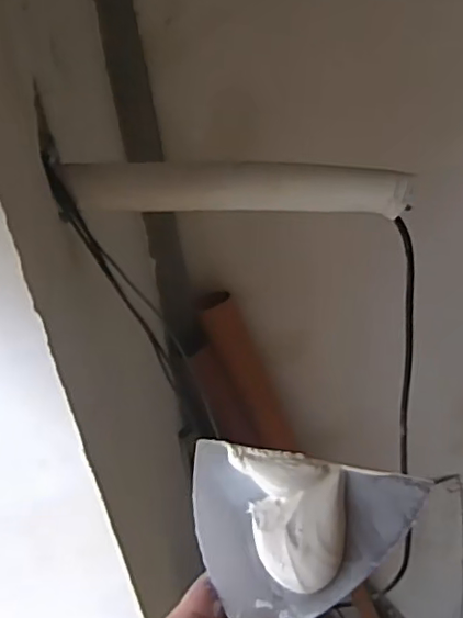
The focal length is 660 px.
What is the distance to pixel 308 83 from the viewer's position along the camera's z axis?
5.083 ft

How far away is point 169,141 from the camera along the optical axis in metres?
1.567

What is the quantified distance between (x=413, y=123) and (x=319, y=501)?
1.382m

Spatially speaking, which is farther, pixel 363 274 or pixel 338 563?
pixel 363 274

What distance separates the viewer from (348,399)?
1.904 metres

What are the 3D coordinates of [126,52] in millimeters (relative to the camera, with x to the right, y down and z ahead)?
(-213, -538, 1442)

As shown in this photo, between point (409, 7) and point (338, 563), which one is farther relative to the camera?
point (409, 7)

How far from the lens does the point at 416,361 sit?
2.223m

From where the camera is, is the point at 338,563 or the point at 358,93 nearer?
the point at 338,563

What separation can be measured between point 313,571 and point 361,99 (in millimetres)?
1404

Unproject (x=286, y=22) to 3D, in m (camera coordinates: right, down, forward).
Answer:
(0.129, -0.635, 1.485)

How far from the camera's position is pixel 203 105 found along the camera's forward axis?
1.558 m

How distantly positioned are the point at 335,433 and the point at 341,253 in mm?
534

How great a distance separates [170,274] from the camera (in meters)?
1.633

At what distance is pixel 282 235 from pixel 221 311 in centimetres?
32.5

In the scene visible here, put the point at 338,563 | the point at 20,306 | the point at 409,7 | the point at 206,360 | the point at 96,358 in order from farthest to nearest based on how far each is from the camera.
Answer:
the point at 206,360
the point at 409,7
the point at 96,358
the point at 20,306
the point at 338,563

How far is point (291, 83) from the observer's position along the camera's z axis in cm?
155.2

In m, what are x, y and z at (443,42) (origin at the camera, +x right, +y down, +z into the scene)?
(0.478, -0.595, 1.452)

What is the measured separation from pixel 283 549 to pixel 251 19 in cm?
137.4

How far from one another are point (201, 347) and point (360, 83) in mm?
747

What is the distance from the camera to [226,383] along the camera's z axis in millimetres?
1727

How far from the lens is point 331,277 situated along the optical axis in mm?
1878

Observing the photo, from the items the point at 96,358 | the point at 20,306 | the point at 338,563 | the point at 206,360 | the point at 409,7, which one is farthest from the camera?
the point at 206,360
